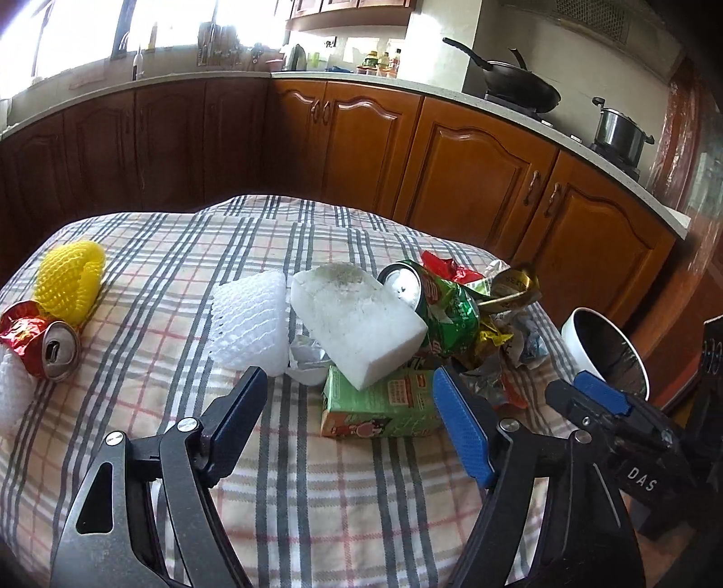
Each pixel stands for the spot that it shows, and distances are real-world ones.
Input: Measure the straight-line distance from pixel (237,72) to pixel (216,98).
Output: I get 17.8 cm.
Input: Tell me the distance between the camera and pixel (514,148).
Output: Somewhere near 61.7 cm.
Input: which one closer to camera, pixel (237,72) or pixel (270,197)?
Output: I'd say pixel (270,197).
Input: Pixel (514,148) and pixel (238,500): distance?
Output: It's about 92.1 cm.
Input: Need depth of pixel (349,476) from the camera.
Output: 16.0 cm.
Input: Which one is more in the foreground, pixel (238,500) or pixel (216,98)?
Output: That would be pixel (238,500).
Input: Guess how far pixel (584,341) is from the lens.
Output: It's roughly 36.7 cm from the lens.
